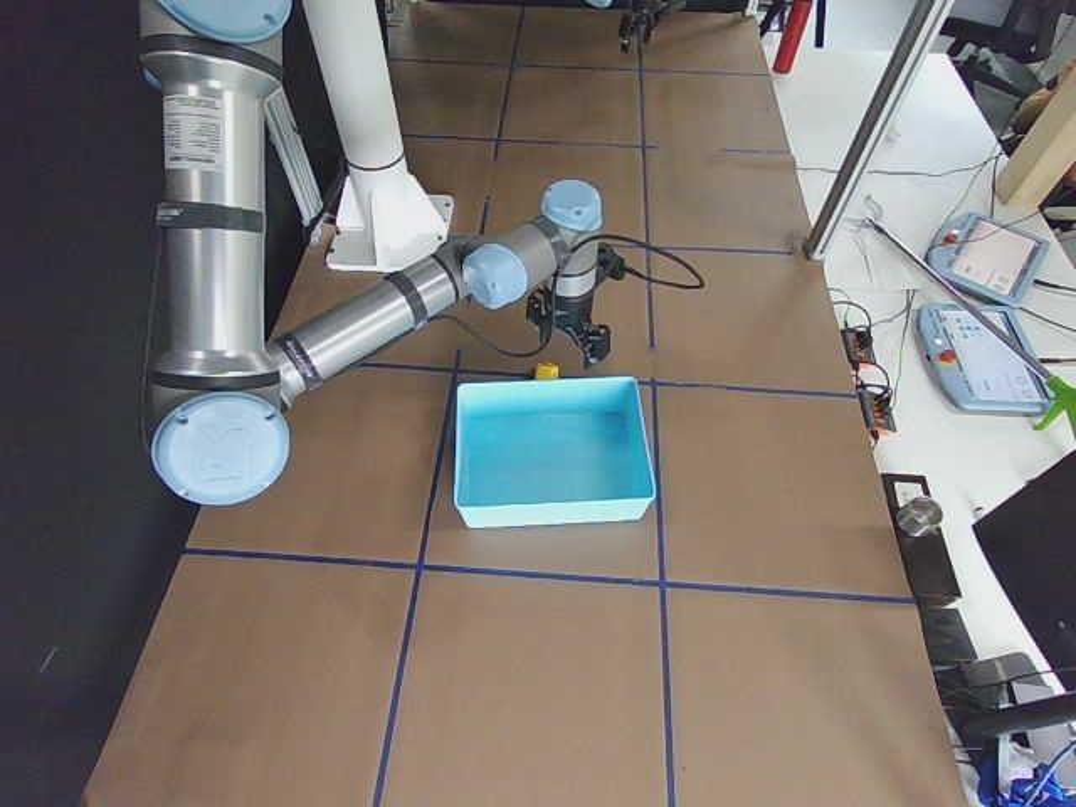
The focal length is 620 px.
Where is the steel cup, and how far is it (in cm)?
(918, 516), 108.3 cm
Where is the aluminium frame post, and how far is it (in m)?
(923, 26), 1.018 m
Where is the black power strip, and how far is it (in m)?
(875, 402), 1.288 m
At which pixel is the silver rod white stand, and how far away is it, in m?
(1060, 395), 1.255 m
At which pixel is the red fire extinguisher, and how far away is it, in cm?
(784, 59), 209.1 cm
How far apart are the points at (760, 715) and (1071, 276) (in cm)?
144.3
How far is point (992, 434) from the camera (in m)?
1.29
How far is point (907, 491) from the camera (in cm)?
113.8
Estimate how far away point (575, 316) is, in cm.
92.7
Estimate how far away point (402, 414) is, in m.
1.19
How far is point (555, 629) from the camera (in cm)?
96.6
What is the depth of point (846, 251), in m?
1.61
